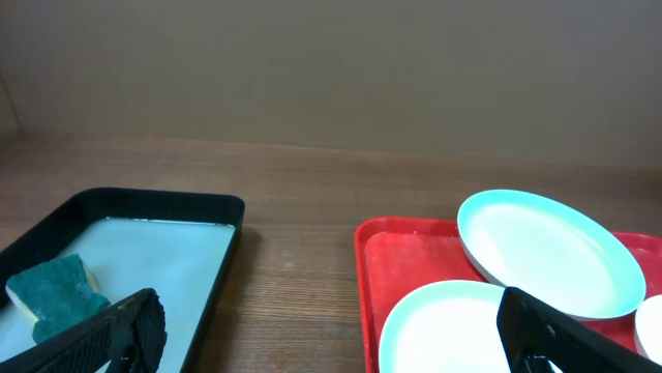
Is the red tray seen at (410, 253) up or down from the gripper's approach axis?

Down

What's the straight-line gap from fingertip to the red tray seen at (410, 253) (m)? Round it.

0.30 m

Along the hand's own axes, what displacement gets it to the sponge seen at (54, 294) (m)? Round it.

0.21 m left, 0.11 m down, 0.12 m forward

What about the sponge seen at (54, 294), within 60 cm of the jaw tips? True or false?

True

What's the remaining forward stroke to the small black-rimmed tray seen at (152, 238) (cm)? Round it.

23 cm

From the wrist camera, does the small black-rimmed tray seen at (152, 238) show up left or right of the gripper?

Left

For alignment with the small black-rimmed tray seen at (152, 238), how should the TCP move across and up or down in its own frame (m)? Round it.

0.19 m left, 0.14 m down

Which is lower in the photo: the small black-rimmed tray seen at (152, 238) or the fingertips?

The fingertips

